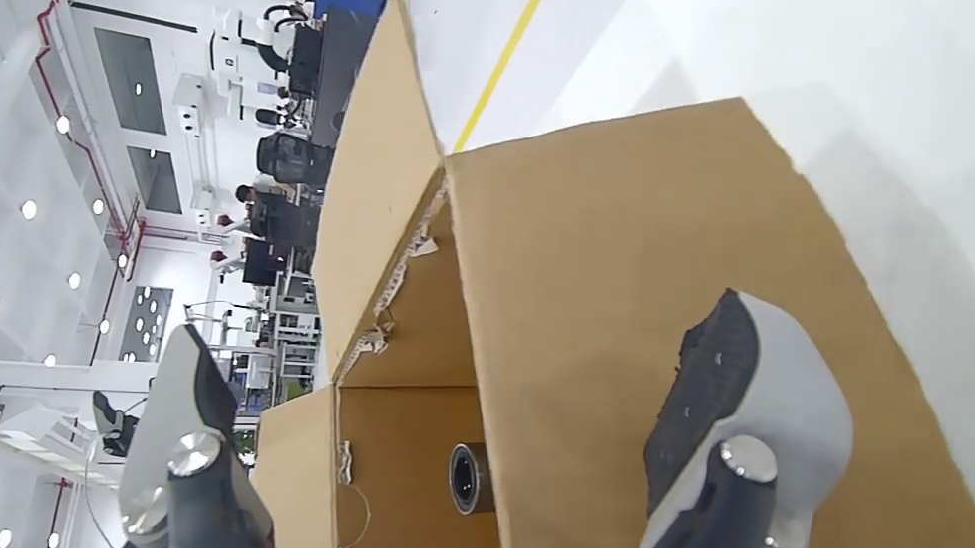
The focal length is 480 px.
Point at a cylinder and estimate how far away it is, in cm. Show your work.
Pixel: (468, 479)
Edges: (465, 444), (474, 513)
Size in the image = sqrt((474 - 465)**2 + (513 - 444)**2) = 70 px
True size ~ 4.8 cm
Distance from the camera = focal length * true size / size in the image = 480 * 4.8 / 70 = 32.9 cm
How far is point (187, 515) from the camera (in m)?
0.071
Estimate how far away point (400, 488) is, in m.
0.412
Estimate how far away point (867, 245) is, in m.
0.185
